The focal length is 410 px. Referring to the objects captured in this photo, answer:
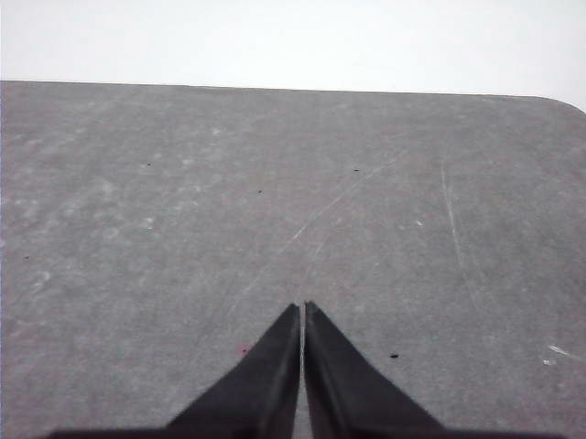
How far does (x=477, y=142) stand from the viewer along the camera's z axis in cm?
52.9

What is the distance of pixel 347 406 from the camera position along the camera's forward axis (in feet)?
0.235

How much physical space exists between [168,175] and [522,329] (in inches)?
13.56

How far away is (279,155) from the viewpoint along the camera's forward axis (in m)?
0.479

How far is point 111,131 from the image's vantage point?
20.50 inches

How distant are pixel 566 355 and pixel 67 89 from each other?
71.9cm

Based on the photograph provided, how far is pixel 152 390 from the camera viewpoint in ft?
0.745

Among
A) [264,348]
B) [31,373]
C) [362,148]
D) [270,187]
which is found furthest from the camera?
[362,148]

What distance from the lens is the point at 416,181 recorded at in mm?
438

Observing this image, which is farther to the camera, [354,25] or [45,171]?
[354,25]

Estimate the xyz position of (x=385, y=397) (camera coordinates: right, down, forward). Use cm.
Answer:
(1.5, 3.2, 7.5)

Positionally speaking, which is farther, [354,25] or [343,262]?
[354,25]

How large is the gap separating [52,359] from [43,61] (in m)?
0.603

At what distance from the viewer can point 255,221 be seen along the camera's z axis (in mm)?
365

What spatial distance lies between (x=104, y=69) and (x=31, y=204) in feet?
1.257

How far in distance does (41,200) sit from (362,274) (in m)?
0.298

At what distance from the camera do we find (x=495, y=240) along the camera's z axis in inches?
13.89

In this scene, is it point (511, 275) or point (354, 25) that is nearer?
point (511, 275)

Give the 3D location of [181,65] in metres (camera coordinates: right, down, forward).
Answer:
(-0.192, -0.247, 0.670)

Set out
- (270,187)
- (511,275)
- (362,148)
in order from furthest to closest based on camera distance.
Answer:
(362,148)
(270,187)
(511,275)

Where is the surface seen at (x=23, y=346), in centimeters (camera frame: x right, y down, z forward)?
(-16.5, 7.6, 24.7)

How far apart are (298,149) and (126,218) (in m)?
0.216

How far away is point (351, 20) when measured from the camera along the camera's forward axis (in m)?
0.635
